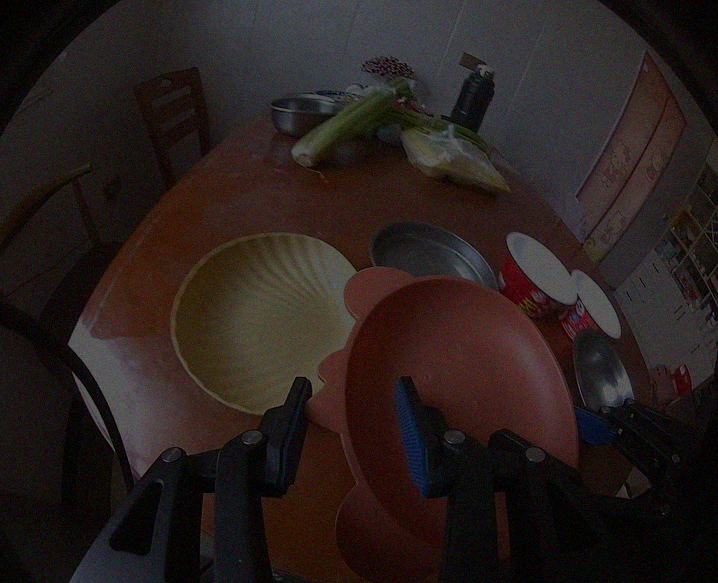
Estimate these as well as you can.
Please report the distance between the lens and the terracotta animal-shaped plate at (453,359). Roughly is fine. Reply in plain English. Looks like 6 inches.
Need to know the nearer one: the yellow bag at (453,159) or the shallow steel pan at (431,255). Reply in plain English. Looks like the shallow steel pan.
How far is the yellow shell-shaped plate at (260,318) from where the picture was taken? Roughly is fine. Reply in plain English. About 8 inches.
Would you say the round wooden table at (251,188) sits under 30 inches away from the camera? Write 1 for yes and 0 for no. 1
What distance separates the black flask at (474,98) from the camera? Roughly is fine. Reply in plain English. It's about 22 inches away.
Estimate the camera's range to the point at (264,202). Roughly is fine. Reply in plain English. Close to 12 inches.
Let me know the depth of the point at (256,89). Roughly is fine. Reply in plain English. Somewhere near 32 inches.
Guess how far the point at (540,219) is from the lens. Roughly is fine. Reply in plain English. Roughly 20 inches.
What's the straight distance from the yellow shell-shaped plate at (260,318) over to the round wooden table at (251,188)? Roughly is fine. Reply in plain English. Somewhere around 8 inches.
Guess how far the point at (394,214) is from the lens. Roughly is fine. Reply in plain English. 13 inches or so.
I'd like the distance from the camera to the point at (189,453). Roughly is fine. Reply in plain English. Estimated at 5 inches.
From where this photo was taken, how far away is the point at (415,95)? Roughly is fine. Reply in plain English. The depth is 22 inches.
